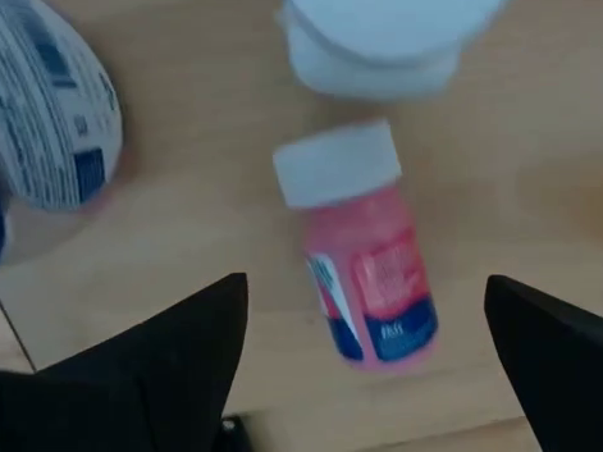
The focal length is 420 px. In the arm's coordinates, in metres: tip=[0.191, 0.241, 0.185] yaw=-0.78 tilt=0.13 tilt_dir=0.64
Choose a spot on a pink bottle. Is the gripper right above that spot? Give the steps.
Pink bottle: pixel (361, 264)
Where the gripper would land: (369, 275)
Gap right in the picture ≈ -0.002 m
Gap up in the picture ≈ 0.004 m
Picture right, in the arm's axes = (cos(yaw), sin(yaw)) = (cos(-0.78), sin(-0.78)) = (0.711, -0.703)
Picture up, in the arm's axes = (-sin(yaw), cos(yaw)) = (0.703, 0.711)
Move = gap right · picture right + gap up · picture up = -0.002 · (0.711, -0.703) + 0.004 · (0.703, 0.711) = (0.001, 0.004) m
New position = tip + move = (0.191, 0.241) + (0.001, 0.004) = (0.192, 0.245) m
Length of the move = √(0.001² + 0.004²) = 0.004 m
Lined up (within 0.02 m)? 0.004 < 0.02, so yes
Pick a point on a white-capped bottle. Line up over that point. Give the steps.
White-capped bottle: pixel (382, 36)
Where the gripper would land: (369, 275)
Gap right in the picture ≈ -0.003 m
Gap up in the picture ≈ 0.057 m
Picture right, in the arm's axes = (cos(yaw), sin(yaw)) = (cos(-0.78), sin(-0.78)) = (0.711, -0.703)
Picture up, in the arm's axes = (-sin(yaw), cos(yaw)) = (0.703, 0.711)
Move = gap right · picture right + gap up · picture up = -0.003 · (0.711, -0.703) + 0.057 · (0.703, 0.711) = (0.038, 0.043) m
New position = tip + move = (0.191, 0.241) + (0.038, 0.043) = (0.229, 0.284) m
Length of the move = √(0.038² + 0.043²) = 0.057 m
Lined up already (within 0.02 m)? 0.057 ≥ 0.02, so no
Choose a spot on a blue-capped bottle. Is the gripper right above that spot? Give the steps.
Blue-capped bottle: pixel (1, 132)
Where the gripper would land: (369, 275)
Gap right in the picture ≈ -0.078 m
Gap up in the picture ≈ 0.044 m
Picture right, in the arm's axes = (cos(yaw), sin(yaw)) = (cos(-0.78), sin(-0.78)) = (0.711, -0.703)
Picture up, in the arm's axes = (-sin(yaw), cos(yaw)) = (0.703, 0.711)
Move = gap right · picture right + gap up · picture up = -0.078 · (0.711, -0.703) + 0.044 · (0.703, 0.711) = (-0.025, 0.086) m
New position = tip + move = (0.191, 0.241) + (-0.025, 0.086) = (0.166, 0.327) m
Length of the move = √((-0.025)² + 0.086²) = 0.090 m
Lined up (within 0.02 m)? 0.090 ≥ 0.02, so no
